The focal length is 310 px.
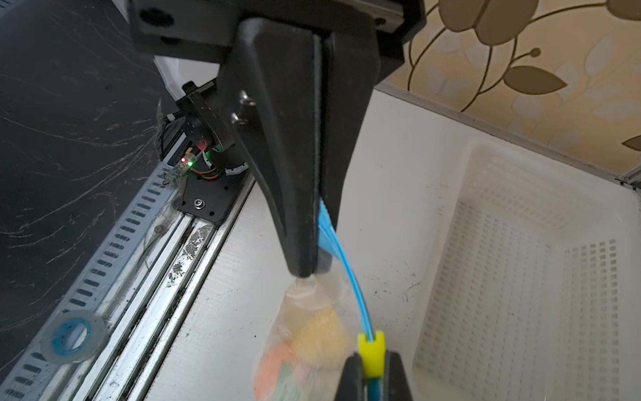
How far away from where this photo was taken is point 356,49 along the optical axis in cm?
10.2

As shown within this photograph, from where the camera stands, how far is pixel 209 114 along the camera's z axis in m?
0.361

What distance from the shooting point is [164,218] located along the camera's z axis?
1.497 ft

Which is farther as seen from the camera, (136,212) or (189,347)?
(136,212)

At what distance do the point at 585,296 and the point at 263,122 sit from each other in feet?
1.677

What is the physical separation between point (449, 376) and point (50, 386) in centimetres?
44.5

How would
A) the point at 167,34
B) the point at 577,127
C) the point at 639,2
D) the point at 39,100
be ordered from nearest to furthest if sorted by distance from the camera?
the point at 167,34 < the point at 639,2 < the point at 39,100 < the point at 577,127

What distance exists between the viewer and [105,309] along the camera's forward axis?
408 mm

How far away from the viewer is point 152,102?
1.755 ft

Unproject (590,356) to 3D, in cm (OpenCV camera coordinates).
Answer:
(34.5, 18.8, 34.7)

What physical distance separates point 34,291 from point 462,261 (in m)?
0.540

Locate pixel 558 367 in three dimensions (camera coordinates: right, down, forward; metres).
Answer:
(0.324, 0.214, 0.378)

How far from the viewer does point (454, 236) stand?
46.7cm

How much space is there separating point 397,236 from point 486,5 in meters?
0.379

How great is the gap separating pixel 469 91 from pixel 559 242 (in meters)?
0.319

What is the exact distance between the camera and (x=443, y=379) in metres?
0.383

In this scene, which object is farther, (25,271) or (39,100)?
(39,100)

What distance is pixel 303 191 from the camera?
0.108 metres

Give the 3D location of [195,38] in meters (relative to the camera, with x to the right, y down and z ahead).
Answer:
(-0.037, -0.046, 0.101)

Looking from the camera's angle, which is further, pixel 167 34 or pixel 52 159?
pixel 52 159

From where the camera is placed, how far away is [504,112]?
1.954ft

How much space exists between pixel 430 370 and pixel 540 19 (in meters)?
0.525

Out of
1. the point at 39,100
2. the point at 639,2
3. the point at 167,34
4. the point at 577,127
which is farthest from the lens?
the point at 577,127
